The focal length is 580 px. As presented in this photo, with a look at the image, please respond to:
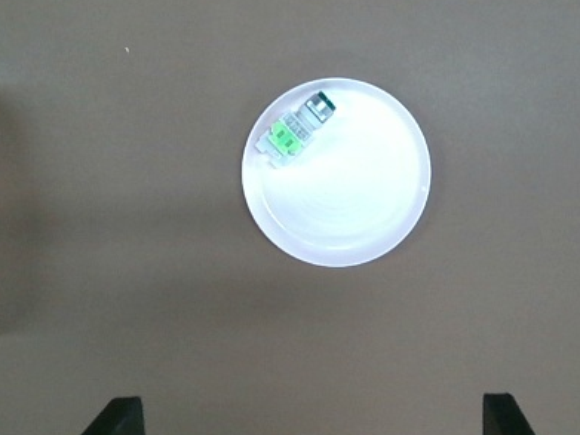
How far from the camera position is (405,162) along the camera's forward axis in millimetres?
565

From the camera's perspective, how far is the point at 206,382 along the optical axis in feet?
2.04

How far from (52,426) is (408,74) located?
524 mm

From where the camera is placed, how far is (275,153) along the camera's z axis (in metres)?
0.56

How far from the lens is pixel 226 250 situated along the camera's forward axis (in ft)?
1.97

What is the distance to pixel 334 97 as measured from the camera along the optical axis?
0.56m

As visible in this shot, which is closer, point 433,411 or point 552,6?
point 552,6

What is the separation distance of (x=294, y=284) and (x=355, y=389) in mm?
129

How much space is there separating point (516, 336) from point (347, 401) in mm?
190

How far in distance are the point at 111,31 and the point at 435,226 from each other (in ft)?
1.23

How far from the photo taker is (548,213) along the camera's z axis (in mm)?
559

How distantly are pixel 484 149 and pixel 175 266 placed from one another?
33.6cm

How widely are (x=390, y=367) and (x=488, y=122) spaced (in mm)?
272

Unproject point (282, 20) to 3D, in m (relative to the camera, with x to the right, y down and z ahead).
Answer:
(-0.007, -0.194, 0.562)

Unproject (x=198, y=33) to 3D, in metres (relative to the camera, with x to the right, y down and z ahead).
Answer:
(-0.090, -0.182, 0.572)

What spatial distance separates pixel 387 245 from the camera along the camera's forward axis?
56.8 cm

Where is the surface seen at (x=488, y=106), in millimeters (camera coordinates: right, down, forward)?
(198, -111, 551)

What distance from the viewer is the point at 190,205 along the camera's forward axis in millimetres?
596

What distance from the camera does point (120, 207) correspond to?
604mm
